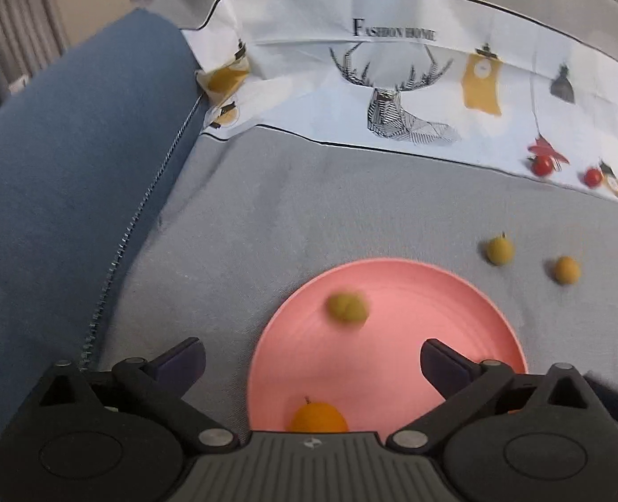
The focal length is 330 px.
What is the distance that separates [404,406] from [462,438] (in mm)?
168

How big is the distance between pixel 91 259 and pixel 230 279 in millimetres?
114

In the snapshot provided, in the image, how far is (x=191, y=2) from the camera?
1.113 ft

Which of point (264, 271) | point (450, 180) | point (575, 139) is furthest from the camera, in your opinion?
point (575, 139)

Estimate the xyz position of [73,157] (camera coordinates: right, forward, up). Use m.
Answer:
(-0.173, 0.191, 0.070)

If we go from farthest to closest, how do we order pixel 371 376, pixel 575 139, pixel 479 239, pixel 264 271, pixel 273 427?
pixel 575 139, pixel 479 239, pixel 264 271, pixel 371 376, pixel 273 427

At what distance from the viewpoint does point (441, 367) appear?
114 millimetres

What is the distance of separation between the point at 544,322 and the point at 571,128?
0.385 meters

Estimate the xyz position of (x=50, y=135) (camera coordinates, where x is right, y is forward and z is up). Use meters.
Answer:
(-0.193, 0.181, 0.088)

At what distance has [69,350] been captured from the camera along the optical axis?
175 mm

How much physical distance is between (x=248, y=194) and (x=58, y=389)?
0.265 m

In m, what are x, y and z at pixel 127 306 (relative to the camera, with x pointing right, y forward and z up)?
(-0.142, 0.227, -0.042)

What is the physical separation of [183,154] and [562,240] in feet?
1.468

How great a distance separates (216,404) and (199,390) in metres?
0.016

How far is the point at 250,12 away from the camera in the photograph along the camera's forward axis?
374 millimetres

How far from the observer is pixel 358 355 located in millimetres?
226

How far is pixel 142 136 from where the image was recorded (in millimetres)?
272

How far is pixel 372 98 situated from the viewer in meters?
0.413

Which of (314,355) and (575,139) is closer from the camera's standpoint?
(314,355)

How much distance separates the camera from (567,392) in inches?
2.66

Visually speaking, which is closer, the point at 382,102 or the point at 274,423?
the point at 274,423

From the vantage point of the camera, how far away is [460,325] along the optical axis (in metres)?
0.233

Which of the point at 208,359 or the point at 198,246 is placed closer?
the point at 208,359
